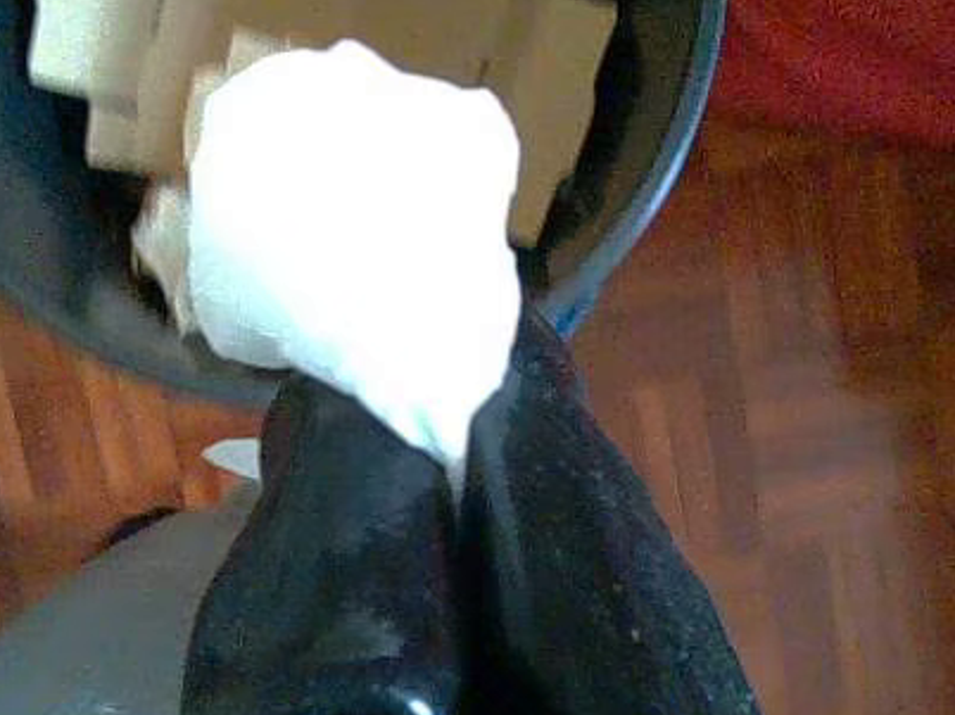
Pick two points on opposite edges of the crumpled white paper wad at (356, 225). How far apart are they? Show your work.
True size ≈ 2.5 cm
Opposite edges: (288, 369), (427, 76)
Size in the image = sqrt((427 - 288)^2 + (369 - 76)^2) = 324 px
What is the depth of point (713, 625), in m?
0.061
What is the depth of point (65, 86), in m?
0.438
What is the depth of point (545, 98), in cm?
42.8
